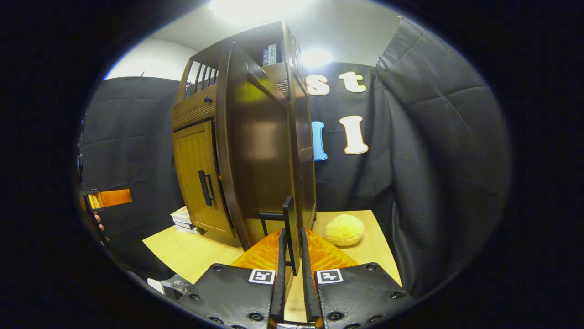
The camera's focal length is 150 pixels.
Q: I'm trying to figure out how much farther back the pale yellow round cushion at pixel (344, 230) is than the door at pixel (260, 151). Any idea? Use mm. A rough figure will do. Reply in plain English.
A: Relative to the door at pixel (260, 151), the pale yellow round cushion at pixel (344, 230) is further back by 324 mm.
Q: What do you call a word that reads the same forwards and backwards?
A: A palindrome
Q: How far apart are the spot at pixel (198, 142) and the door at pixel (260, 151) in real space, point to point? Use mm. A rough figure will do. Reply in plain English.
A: The spot at pixel (198, 142) and the door at pixel (260, 151) sit about 417 mm from each other.
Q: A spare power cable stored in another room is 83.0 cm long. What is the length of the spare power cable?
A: The spare power cable is 83.0 cm long.
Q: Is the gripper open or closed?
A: The gripper looks nearly closed, with its fingers close together around a dark handle.
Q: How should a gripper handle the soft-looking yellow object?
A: Close around its sides gently so it isn't squashed.
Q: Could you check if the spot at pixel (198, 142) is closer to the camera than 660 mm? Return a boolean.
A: true
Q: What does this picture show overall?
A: A robot gripper is in front of a dark wooden cabinet on a light tabletop, with a fluffy yellow object beside it and black curtains and letters behind.
